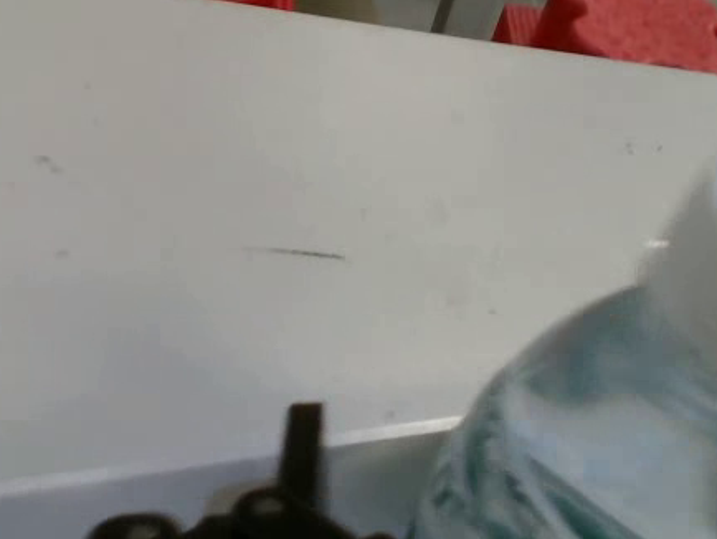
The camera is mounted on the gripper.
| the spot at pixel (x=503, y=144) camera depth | 44.8 cm |
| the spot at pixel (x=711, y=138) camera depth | 48.7 cm |
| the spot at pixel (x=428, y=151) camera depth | 43.3 cm |
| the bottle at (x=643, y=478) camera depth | 14.5 cm |
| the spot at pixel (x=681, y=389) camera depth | 14.0 cm |
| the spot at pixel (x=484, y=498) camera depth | 16.6 cm |
